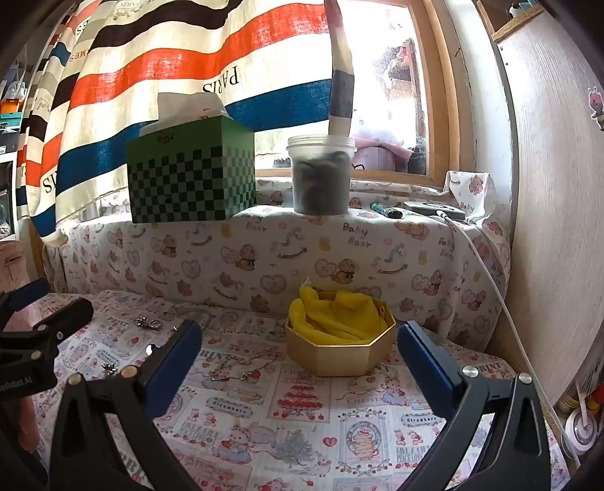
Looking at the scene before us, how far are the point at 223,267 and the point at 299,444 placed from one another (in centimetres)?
24.8

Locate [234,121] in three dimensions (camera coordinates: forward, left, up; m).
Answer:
(0.262, 0.087, 0.177)

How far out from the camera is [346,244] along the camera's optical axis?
0.913 ft

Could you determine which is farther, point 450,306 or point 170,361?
point 450,306

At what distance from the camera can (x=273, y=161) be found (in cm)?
37.3

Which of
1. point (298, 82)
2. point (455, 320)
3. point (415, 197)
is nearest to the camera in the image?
point (298, 82)

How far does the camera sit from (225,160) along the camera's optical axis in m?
0.26

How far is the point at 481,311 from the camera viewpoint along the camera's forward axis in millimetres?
282

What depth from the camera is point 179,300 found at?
1.137ft

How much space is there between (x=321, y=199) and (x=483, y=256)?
24.7 centimetres

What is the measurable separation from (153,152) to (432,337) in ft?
1.51

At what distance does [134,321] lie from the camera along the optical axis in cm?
26.9

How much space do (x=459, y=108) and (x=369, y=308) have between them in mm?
397

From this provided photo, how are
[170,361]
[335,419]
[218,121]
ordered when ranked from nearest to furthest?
1. [170,361]
2. [335,419]
3. [218,121]

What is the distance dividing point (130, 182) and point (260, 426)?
1.166ft

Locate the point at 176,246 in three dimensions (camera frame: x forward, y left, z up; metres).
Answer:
(0.316, 0.189, 0.012)

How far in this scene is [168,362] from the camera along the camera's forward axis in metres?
0.07

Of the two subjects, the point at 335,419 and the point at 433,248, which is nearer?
the point at 335,419

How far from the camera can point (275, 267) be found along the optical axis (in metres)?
0.31

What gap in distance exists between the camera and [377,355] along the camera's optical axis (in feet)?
0.69

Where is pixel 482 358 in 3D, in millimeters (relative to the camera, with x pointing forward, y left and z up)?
(217, -246, -140)

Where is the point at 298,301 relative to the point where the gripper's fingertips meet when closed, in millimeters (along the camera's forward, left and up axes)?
(137, 4, -18)

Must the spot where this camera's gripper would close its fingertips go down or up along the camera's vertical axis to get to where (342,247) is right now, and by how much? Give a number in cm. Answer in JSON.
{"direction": "up", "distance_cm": 4.5}

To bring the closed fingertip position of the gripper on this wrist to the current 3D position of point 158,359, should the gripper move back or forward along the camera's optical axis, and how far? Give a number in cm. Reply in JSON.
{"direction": "back", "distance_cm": 6.2}

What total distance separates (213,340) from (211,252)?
0.12 meters

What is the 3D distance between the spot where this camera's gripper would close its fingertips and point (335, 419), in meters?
0.11

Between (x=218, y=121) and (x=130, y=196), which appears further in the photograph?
(x=130, y=196)
